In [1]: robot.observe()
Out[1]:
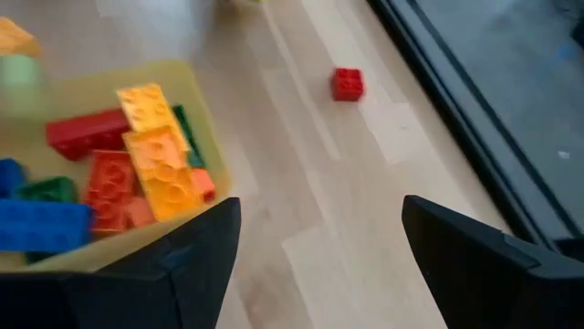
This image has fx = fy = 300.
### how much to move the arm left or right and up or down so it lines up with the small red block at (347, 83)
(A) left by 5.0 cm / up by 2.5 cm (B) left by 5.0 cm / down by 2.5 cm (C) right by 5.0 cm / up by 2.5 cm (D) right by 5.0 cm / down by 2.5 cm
C

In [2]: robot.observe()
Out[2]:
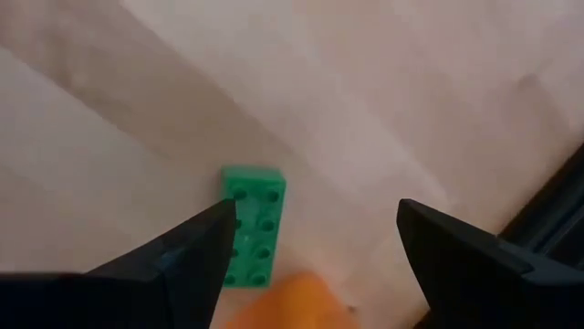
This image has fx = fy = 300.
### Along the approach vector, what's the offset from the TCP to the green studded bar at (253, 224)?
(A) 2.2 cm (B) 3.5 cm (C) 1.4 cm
B

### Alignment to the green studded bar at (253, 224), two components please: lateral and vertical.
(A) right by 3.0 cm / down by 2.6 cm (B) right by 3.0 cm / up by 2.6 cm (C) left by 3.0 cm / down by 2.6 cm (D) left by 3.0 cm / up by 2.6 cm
C

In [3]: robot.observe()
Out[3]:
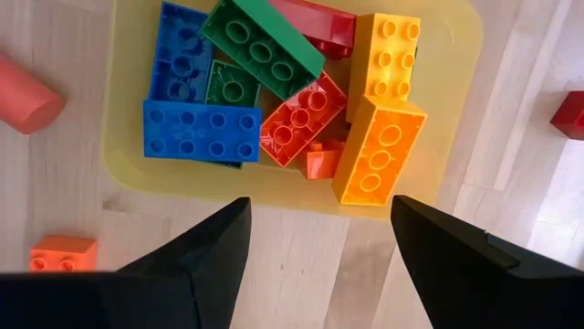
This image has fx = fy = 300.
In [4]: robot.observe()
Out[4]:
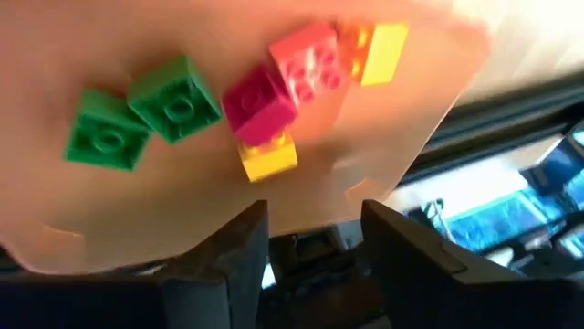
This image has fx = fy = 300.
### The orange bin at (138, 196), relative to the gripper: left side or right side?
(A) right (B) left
B

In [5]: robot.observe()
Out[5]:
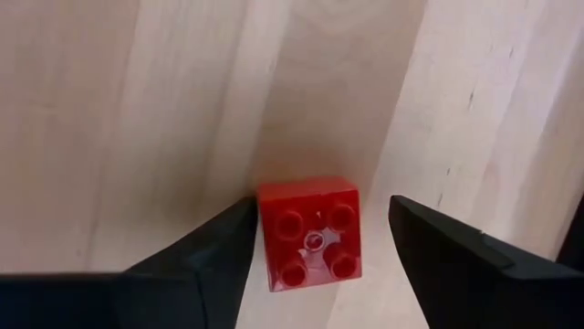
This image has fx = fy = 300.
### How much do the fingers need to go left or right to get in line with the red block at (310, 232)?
left by 0.4 cm

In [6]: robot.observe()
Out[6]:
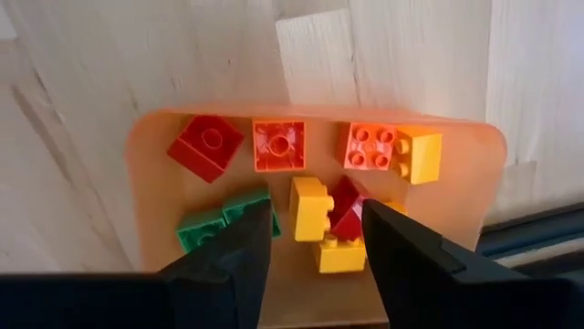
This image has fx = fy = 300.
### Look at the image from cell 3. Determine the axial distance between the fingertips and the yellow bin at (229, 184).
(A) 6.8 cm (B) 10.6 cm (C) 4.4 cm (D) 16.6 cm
B

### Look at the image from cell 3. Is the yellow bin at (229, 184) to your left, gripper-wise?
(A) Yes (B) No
A

